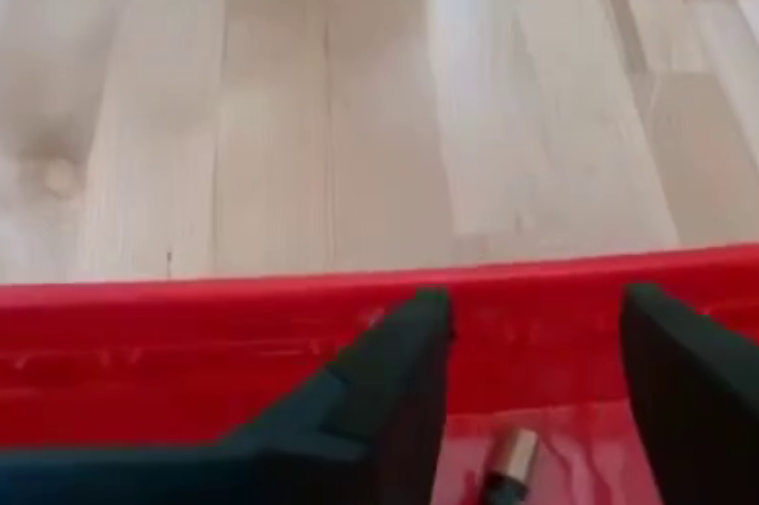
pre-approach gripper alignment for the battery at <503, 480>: 0.002 m left, 0.094 m down
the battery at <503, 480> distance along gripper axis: 0.060 m
